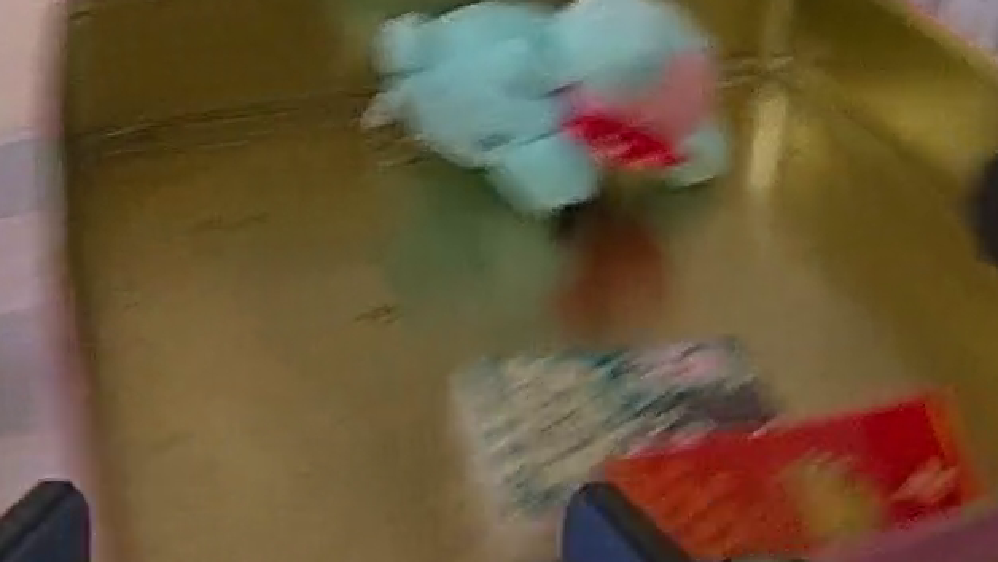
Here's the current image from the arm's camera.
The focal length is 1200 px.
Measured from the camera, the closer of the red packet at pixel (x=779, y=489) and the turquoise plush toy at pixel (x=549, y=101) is the red packet.
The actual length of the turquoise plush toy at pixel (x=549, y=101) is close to 9.7 cm.
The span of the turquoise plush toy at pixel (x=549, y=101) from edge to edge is 6.5 cm.
